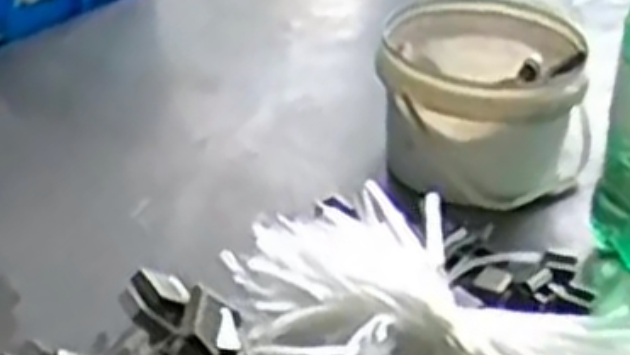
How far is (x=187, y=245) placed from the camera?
1.29 metres

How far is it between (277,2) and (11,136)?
585 mm

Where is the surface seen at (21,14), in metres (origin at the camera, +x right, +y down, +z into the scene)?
(-0.359, -0.199, 1.598)

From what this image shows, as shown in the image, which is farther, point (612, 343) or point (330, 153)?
point (330, 153)

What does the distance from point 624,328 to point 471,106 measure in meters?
0.33

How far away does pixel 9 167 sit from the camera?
4.432ft

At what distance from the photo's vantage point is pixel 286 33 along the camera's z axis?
6.026 feet

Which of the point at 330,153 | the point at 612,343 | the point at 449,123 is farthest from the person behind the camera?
the point at 330,153

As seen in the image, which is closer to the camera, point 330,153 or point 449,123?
point 449,123

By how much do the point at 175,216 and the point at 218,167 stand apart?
0.302 ft

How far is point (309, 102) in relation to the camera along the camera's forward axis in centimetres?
148.9

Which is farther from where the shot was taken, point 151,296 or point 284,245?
point 284,245

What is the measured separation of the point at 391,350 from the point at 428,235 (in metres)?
0.14

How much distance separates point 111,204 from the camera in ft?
4.49

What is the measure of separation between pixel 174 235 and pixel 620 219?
18.17 inches

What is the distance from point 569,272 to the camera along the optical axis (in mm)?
1161

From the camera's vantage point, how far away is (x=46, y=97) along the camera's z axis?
1.41 metres

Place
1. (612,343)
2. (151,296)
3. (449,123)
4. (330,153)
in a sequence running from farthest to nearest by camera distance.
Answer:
1. (330,153)
2. (449,123)
3. (612,343)
4. (151,296)

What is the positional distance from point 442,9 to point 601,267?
36.2 centimetres

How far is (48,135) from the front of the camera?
54.13 inches

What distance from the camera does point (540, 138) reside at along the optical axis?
50.71 inches

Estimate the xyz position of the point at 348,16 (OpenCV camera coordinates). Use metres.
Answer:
(0.048, -0.223, 1.756)

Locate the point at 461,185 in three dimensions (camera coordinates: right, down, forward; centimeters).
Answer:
(14.4, 0.8, 123.6)
